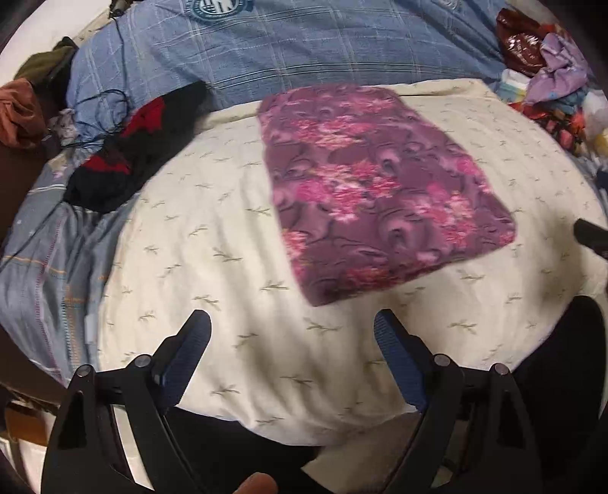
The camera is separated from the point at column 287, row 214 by 174 mm.
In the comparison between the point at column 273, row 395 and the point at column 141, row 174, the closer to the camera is the point at column 273, row 395.
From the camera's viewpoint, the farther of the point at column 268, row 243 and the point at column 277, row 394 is the point at column 268, row 243.
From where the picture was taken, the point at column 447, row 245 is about 153 mm away.
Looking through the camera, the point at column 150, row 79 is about 364 mm away.
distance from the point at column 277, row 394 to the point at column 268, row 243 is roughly 125 mm
